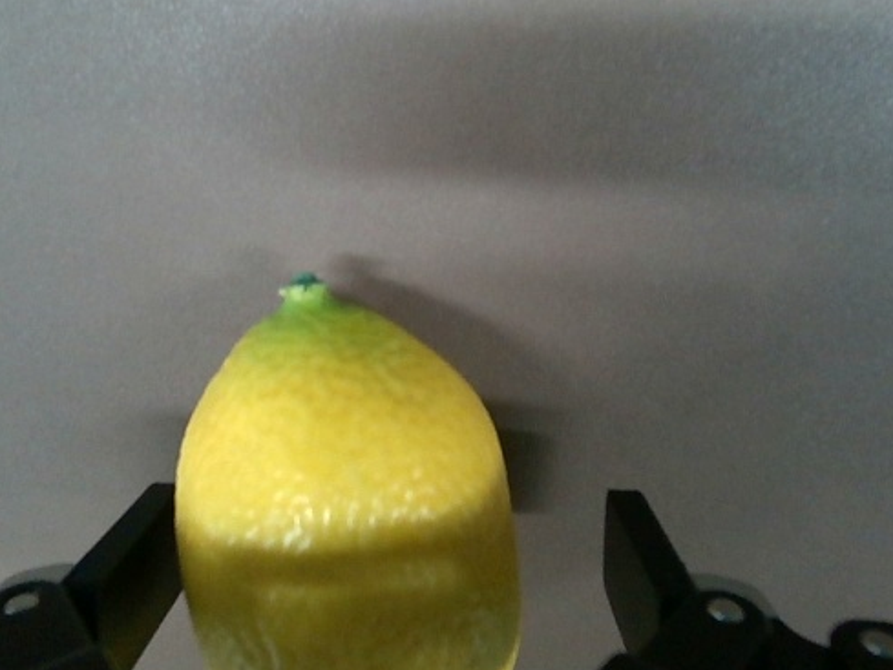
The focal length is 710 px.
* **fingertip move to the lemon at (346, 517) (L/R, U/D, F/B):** left: 0 cm, then up: 3 cm, then back: 5 cm
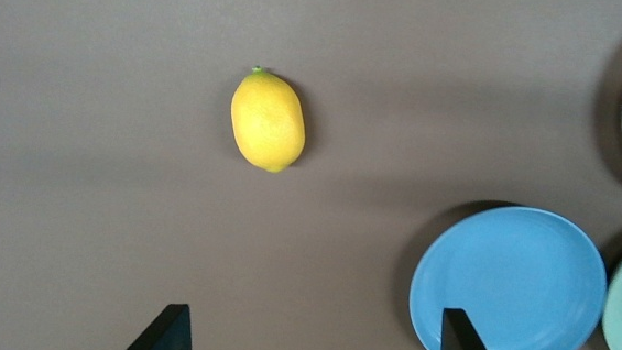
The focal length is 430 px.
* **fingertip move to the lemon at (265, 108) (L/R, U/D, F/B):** left: 5 cm, then up: 9 cm, then forward: 20 cm
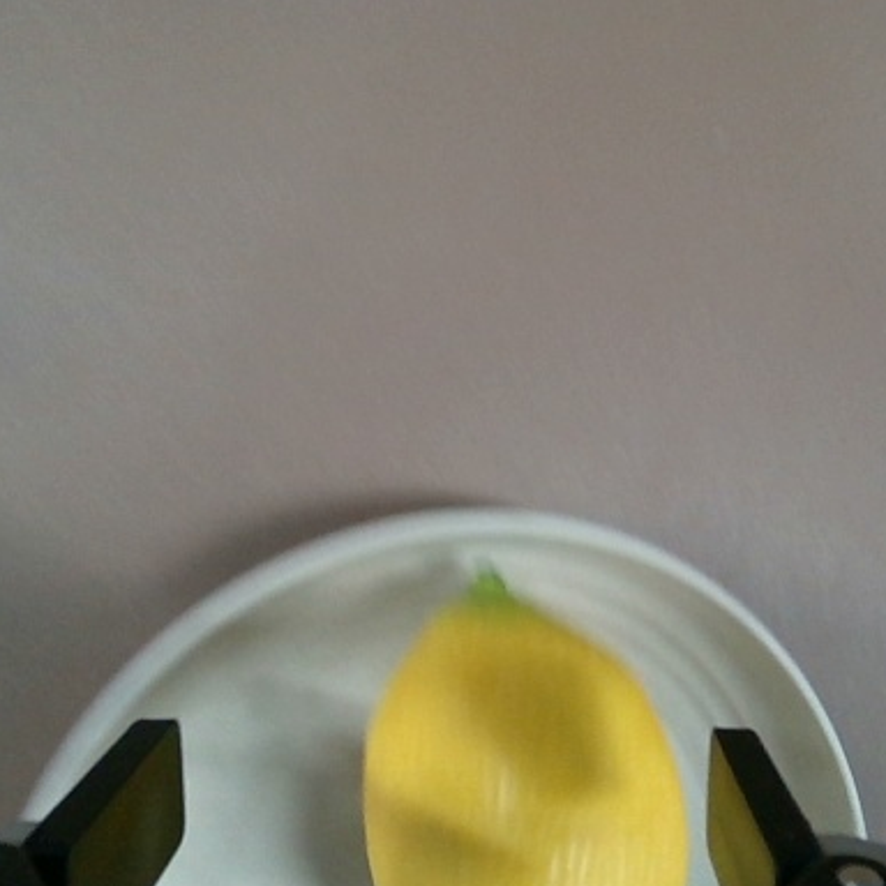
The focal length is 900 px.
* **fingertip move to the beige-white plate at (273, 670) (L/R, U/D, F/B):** left: 4 cm, then up: 1 cm, then forward: 3 cm
